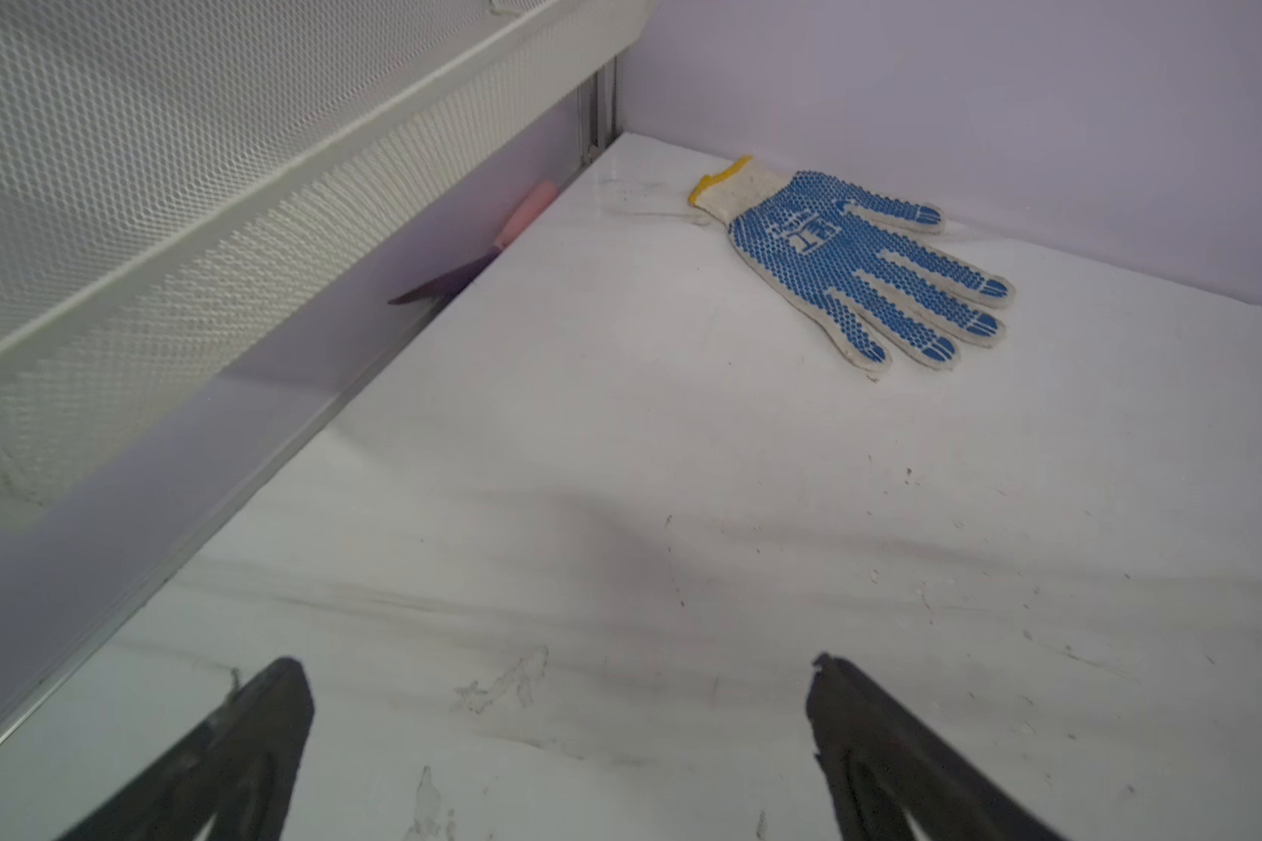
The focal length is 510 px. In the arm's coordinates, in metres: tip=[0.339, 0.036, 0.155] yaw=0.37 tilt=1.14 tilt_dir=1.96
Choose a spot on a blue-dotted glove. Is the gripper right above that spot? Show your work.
Blue-dotted glove: pixel (848, 270)
Where the gripper would land: (584, 764)
Offset right in the picture ≈ 0.189 m
Offset up in the picture ≈ 0.263 m
Picture right, in the arm's axes = (cos(yaw), sin(yaw)) = (cos(0.37), sin(0.37)) = (0.932, 0.362)
Picture up, in the arm's axes = (-sin(yaw), cos(yaw)) = (-0.362, 0.932)
Move = offset right × picture right + offset up × picture up = 0.189 × (0.932, 0.362) + 0.263 × (-0.362, 0.932) = (0.081, 0.314) m
Target = tip + move = (0.339, 0.036) + (0.081, 0.314) = (0.420, 0.350) m
Length of the move = √(0.081² + 0.314²) = 0.324 m
Lined up (within 0.02 m)? 0.324 ≥ 0.02, so no
